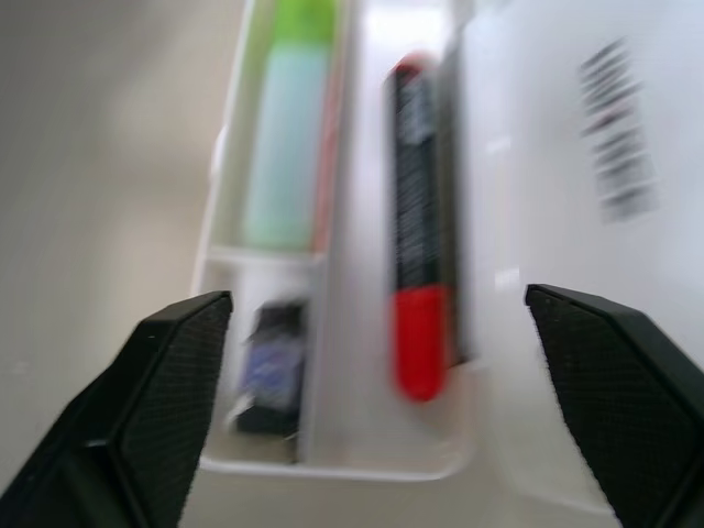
Of the spot at pixel (160,389) and the spot at pixel (295,174), which one is farther from the camera? Return JSON.
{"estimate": "spot at pixel (295,174)"}
Checking: how far is the spot at pixel (624,155) from my camera right now (cm)? Return JSON.
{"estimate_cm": 10.5}
What is the depth value of the spot at pixel (351,42) (cm)? Return JSON.
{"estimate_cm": 19.2}
Is the spot at pixel (557,323) out past 21 cm from the camera? Return JSON.
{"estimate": false}
